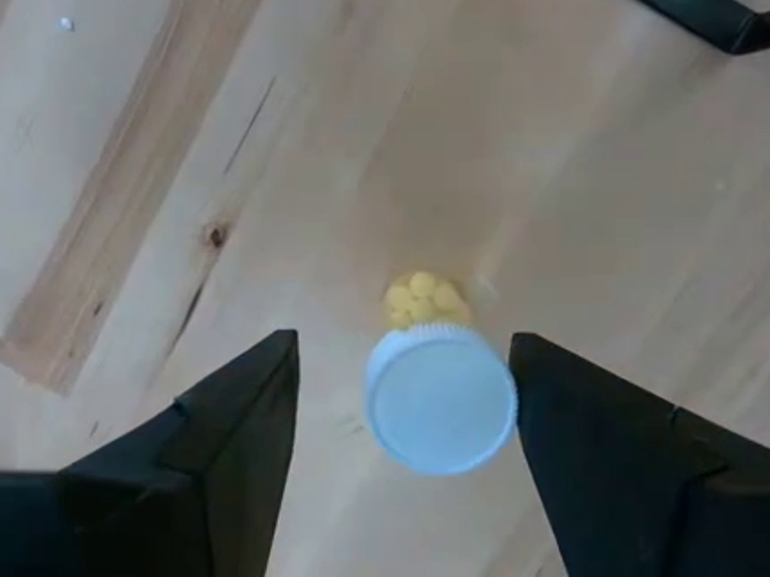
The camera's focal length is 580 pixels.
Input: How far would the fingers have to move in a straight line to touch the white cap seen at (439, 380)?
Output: ~1.5 centimetres
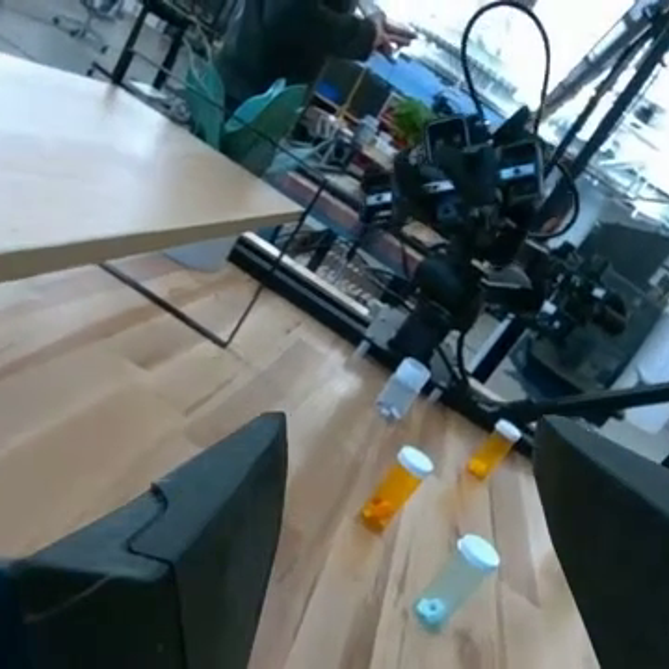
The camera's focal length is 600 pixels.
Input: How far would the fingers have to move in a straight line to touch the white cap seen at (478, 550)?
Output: ~28.8 centimetres
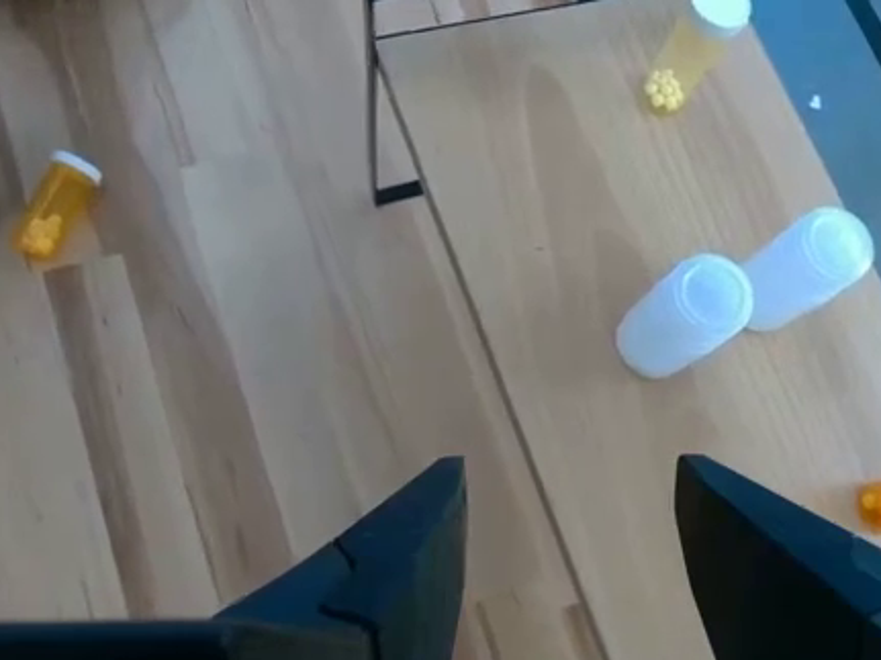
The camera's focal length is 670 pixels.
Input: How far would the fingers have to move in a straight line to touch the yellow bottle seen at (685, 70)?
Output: ~25.3 centimetres
